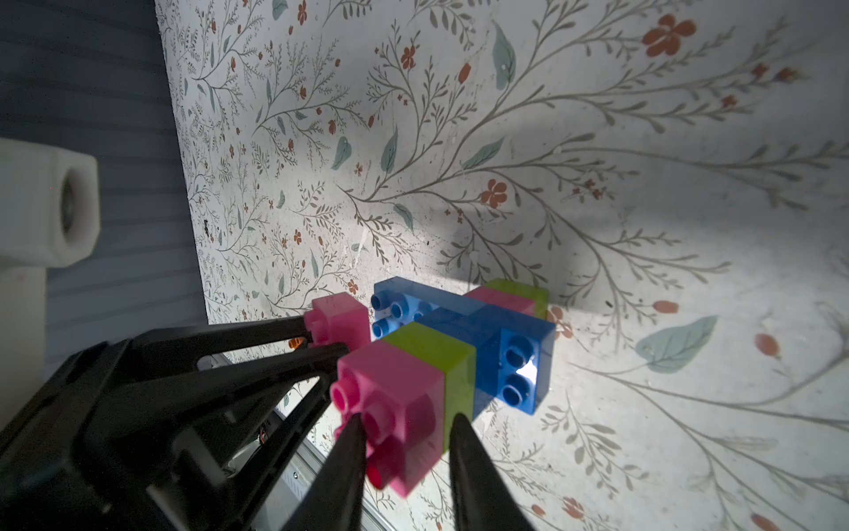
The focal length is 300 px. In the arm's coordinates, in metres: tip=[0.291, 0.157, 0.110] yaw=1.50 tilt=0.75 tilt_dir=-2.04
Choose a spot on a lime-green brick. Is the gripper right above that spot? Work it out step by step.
Lime-green brick: at (449, 355)
Spot straight below the gripper: (414, 429)
Error right in the picture ≈ 0.001 m
Error up in the picture ≈ 0.018 m
Picture right, in the arm's axes = (cos(yaw), sin(yaw)) = (cos(1.50), sin(1.50)) = (0.071, 0.997)
Picture up, in the arm's axes = (-sin(yaw), cos(yaw)) = (-0.997, 0.071)
Move = error right × picture right + error up × picture up = 0.001 × (0.071, 0.997) + 0.018 × (-0.997, 0.071) = (-0.018, 0.002) m
Target = tip + move = (0.291, 0.157) + (-0.018, 0.002) = (0.273, 0.159) m
Length of the move = √((-0.018)² + 0.002²) = 0.018 m
Lined up (within 0.02 m)? 0.018 < 0.02, so yes
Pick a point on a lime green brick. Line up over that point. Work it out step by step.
Lime green brick: at (537, 294)
Spot straight below the gripper: (414, 429)
Error right in the picture ≈ 0.005 m
Error up in the picture ≈ 0.020 m
Picture right, in the arm's axes = (cos(yaw), sin(yaw)) = (cos(1.50), sin(1.50)) = (0.071, 0.997)
Picture up, in the arm's axes = (-sin(yaw), cos(yaw)) = (-0.997, 0.071)
Move = error right × picture right + error up × picture up = 0.005 × (0.071, 0.997) + 0.020 × (-0.997, 0.071) = (-0.020, 0.006) m
Target = tip + move = (0.291, 0.157) + (-0.020, 0.006) = (0.271, 0.163) m
Length of the move = √((-0.020)² + 0.006²) = 0.021 m
Already lined up (within 0.02 m)? 0.021 ≥ 0.02, so no
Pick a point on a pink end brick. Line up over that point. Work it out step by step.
Pink end brick: at (390, 388)
Spot straight below the gripper: (414, 429)
Error right in the picture ≈ -0.002 m
Error up in the picture ≈ 0.017 m
Picture right, in the arm's axes = (cos(yaw), sin(yaw)) = (cos(1.50), sin(1.50)) = (0.071, 0.997)
Picture up, in the arm's axes = (-sin(yaw), cos(yaw)) = (-0.997, 0.071)
Move = error right × picture right + error up × picture up = -0.002 × (0.071, 0.997) + 0.017 × (-0.997, 0.071) = (-0.017, -0.001) m
Target = tip + move = (0.291, 0.157) + (-0.017, -0.001) = (0.274, 0.156) m
Length of the move = √((-0.017)² + (-0.001)²) = 0.017 m
Already lined up (within 0.02 m)? 0.017 < 0.02, so yes
